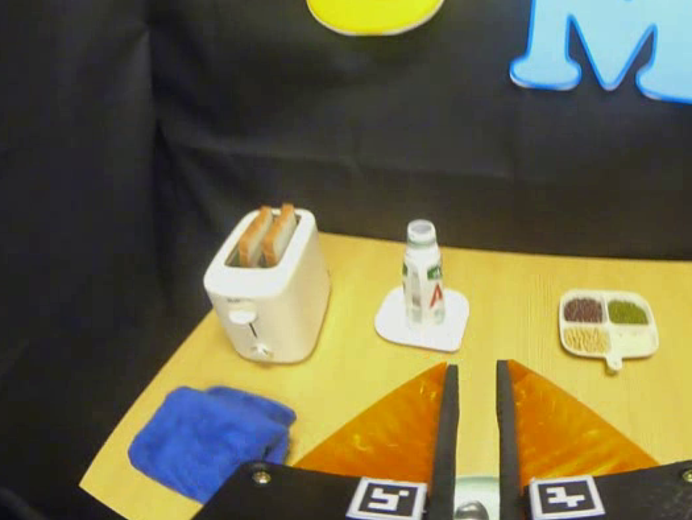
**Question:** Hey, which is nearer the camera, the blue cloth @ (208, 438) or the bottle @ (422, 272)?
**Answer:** The blue cloth.

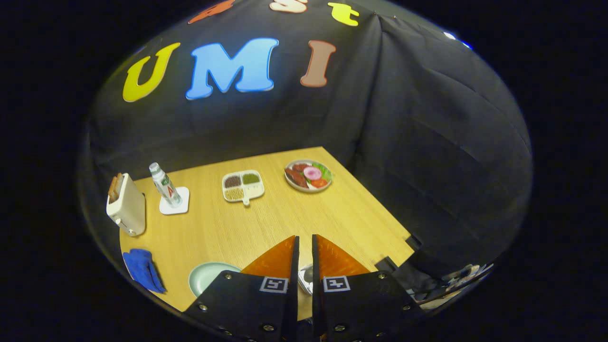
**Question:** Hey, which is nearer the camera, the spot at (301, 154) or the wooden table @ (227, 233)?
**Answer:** The wooden table @ (227, 233).

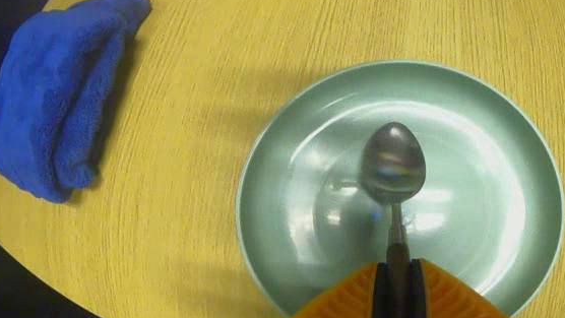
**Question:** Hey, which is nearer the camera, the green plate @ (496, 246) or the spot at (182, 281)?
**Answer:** The green plate @ (496, 246).

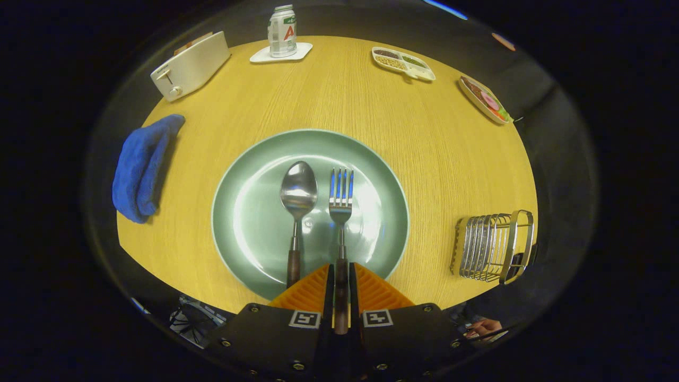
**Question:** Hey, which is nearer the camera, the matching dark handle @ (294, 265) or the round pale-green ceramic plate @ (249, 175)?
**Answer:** The matching dark handle.

